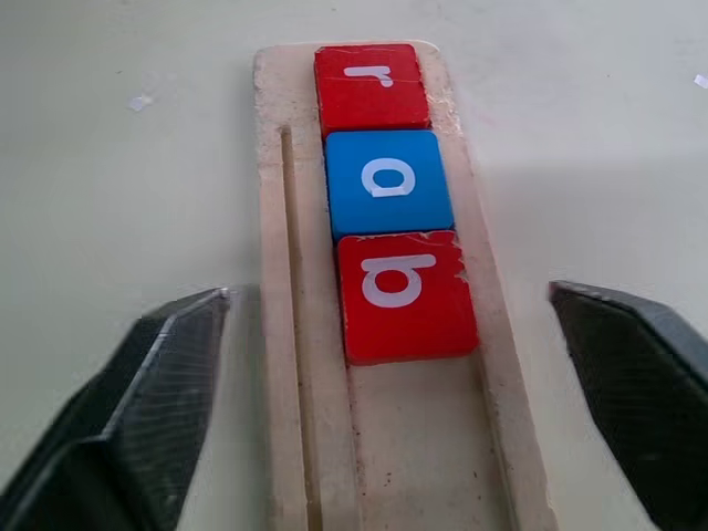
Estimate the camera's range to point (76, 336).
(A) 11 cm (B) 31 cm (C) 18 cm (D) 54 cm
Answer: A
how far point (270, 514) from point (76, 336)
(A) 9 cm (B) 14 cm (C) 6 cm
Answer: C
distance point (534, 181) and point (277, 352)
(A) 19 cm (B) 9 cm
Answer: B
